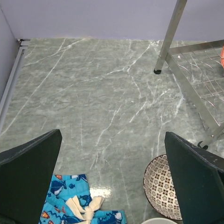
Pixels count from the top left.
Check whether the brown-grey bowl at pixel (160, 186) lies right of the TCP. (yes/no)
Yes
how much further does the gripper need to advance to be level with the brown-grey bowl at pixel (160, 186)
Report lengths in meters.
Estimated 0.042 m.
